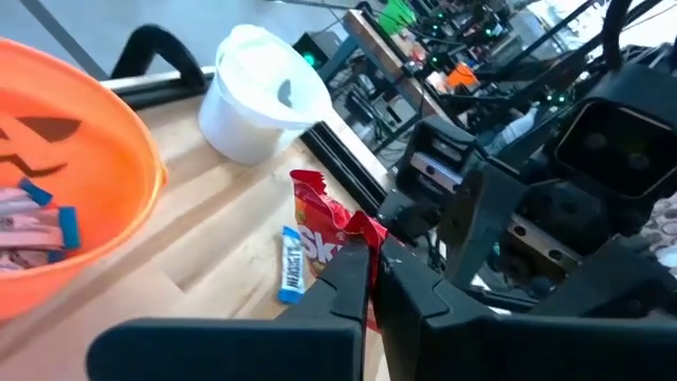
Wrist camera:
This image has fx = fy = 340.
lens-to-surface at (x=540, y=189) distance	7 inches
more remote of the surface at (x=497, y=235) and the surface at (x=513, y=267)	the surface at (x=513, y=267)
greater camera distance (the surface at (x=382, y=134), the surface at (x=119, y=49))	the surface at (x=382, y=134)
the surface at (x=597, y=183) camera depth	7 inches
